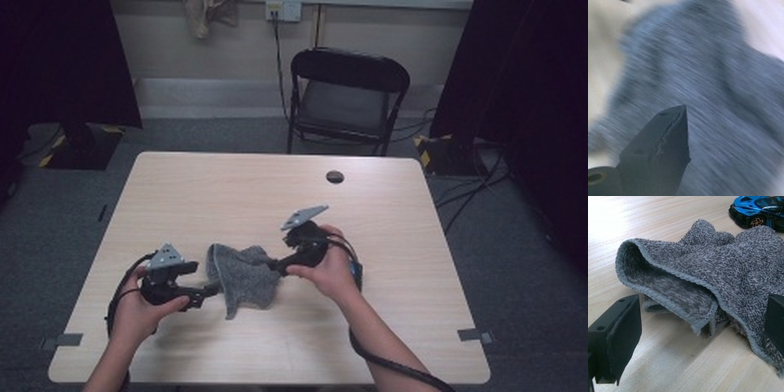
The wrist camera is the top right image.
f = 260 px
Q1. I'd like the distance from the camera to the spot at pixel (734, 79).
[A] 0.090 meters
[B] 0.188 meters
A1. [B]

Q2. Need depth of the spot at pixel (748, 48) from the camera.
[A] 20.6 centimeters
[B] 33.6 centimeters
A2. [A]

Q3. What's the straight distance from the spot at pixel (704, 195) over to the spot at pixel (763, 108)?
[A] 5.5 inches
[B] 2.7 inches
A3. [B]

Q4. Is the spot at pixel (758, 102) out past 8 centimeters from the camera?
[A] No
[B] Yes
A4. [B]

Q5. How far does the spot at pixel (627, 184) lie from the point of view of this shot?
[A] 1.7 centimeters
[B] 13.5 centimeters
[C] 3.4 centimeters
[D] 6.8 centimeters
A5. [D]

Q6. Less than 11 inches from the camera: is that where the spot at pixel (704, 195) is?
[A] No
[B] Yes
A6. [B]

